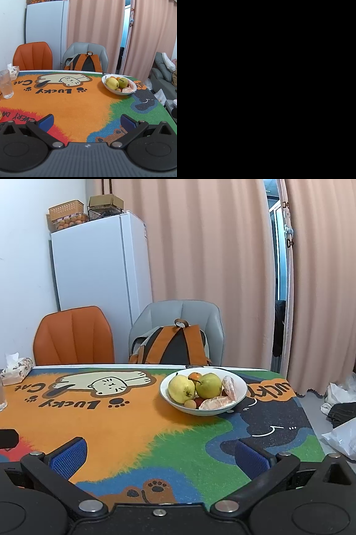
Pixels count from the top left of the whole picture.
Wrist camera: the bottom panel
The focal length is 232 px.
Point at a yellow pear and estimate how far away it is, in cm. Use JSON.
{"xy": [182, 388], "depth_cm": 50.1}
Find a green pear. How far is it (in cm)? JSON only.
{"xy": [209, 385], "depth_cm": 48.7}
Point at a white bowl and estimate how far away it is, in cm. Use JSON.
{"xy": [168, 396], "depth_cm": 52.9}
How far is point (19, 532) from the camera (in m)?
0.040
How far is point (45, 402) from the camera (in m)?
0.596
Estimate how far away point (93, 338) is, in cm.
128.6
